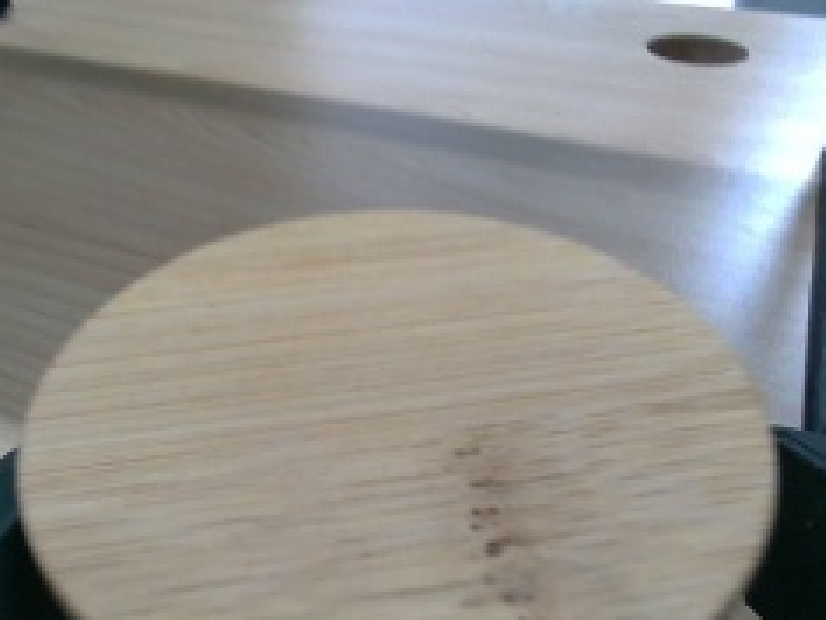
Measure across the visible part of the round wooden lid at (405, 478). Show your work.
Actual span ≈ 5.5 cm
Edge pixels: (22, 478), (775, 478)
Span in pixels = 775 − 22 = 753 px
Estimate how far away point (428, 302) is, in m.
0.082
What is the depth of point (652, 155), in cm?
29.9
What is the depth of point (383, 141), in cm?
31.1
